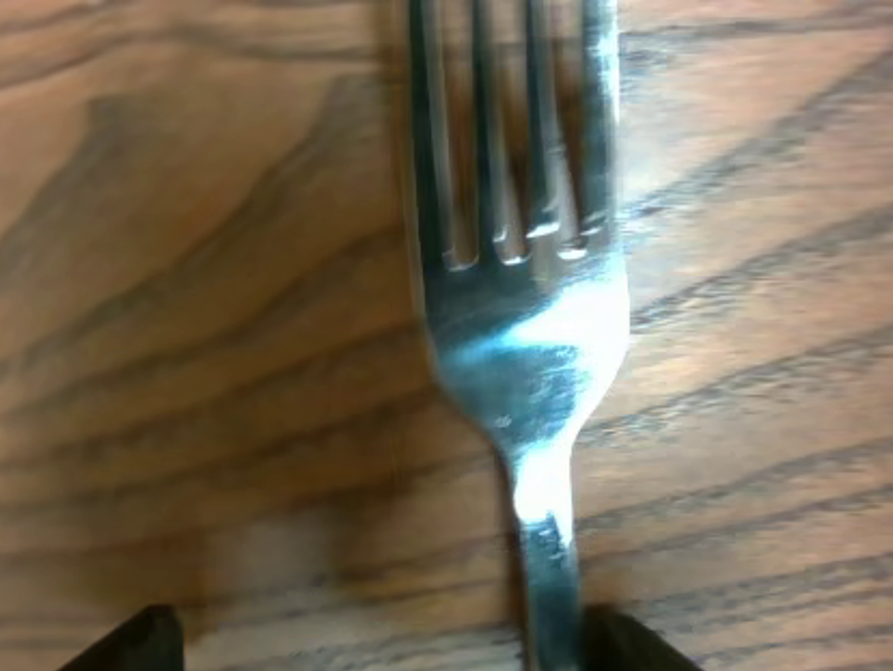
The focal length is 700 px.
the metal fork distance (gripper tips) = 49 mm
